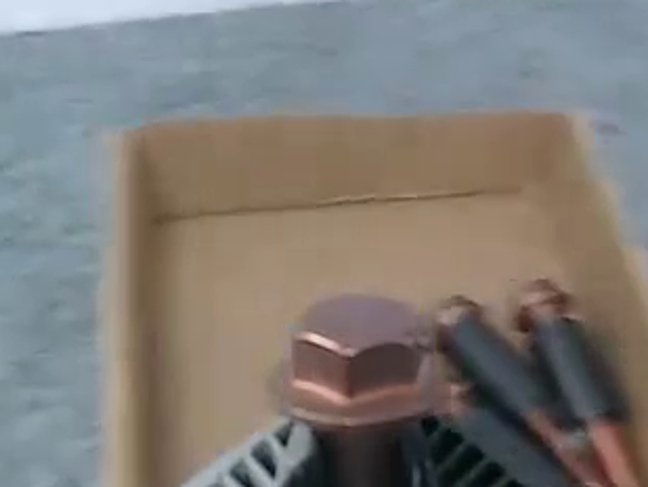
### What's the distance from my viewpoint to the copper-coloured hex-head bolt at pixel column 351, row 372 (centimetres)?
10.4 centimetres.

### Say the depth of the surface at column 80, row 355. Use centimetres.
29.1 centimetres.

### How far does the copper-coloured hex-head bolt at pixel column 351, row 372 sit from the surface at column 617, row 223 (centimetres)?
19.3 centimetres.

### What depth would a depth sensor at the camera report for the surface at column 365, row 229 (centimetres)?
32.2 centimetres.

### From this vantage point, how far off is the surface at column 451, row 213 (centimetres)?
32.8 centimetres.

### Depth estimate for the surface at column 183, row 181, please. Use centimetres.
31.2 centimetres.

